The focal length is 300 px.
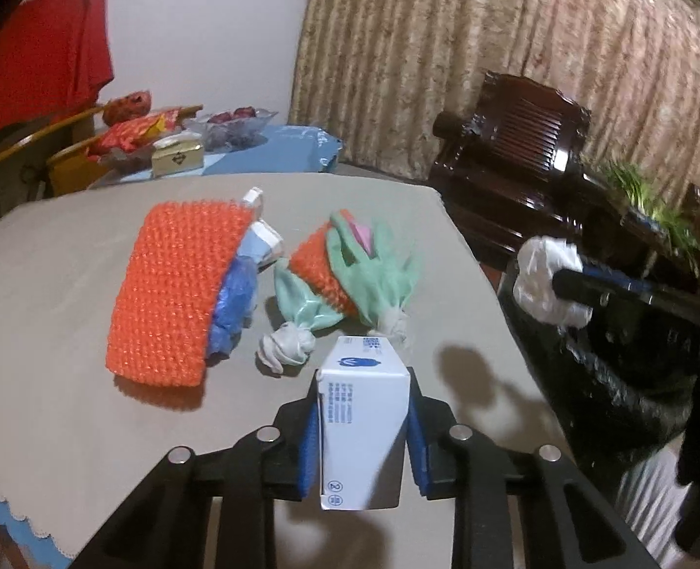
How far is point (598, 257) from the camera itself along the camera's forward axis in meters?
1.152

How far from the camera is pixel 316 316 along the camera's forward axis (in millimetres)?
237

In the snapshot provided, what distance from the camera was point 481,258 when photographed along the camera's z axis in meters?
1.372

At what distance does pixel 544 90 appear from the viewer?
123.2 cm

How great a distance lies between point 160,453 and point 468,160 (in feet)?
5.282

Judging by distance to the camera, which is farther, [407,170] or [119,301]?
[407,170]

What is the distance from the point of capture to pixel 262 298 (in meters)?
0.279

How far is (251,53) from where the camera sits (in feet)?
5.357

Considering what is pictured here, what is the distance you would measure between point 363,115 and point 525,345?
2.269 m

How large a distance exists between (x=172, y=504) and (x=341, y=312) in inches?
8.22

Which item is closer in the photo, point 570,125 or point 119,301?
point 119,301

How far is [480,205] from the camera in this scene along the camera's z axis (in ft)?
4.003

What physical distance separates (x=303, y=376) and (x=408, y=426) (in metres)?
0.143

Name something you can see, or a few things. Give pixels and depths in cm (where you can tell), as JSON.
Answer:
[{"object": "black bag", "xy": [622, 368]}, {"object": "blue plastic bag", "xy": [234, 299], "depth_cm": 20.9}, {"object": "large orange foam net sleeve", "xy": [172, 294]}, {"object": "small white carton", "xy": [363, 407], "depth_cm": 8.8}, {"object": "grey desk", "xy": [60, 358]}, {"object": "blue cloth", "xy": [285, 147], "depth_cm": 73.1}]

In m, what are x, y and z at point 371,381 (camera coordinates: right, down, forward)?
(0.006, 0.030, 0.089)

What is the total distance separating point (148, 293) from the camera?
0.183 metres

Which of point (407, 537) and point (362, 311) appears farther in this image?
point (362, 311)

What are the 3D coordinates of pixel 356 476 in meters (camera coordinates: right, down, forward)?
(0.002, 0.065, 0.087)
